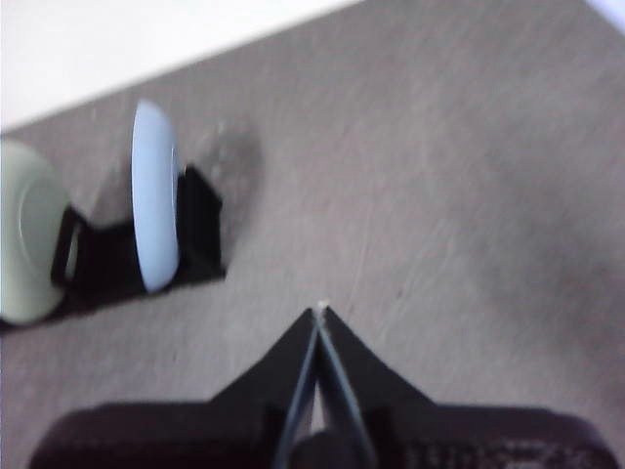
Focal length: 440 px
Question: Tell me the distance from the viewpoint to the spot at (185,380).
[A] 4.5 inches
[B] 17.9 inches
[C] 9.0 inches
[D] 2.3 inches
Answer: B

Question: Camera distance of the spot at (430,368)?
[A] 8.8 inches
[B] 15.8 inches
Answer: B

Question: In this image, which is closer: the spot at (521,143) or the spot at (1,132)?
[A] the spot at (1,132)
[B] the spot at (521,143)
Answer: B

Question: Tell me how far into the scene the spot at (582,236) sits, measured from the camera.
[A] 16.7 inches
[B] 9.7 inches
Answer: A

Question: Estimate the real-world distance between the spot at (109,336) and the spot at (185,380).
[A] 6.5 inches
[B] 9.1 inches
[C] 4.6 inches
Answer: C

Question: Using depth, how far is the spot at (1,132) from the spot at (521,143)?
[A] 9.8 inches
[B] 5.3 inches
[C] 33.0 inches
[D] 18.0 inches
Answer: C

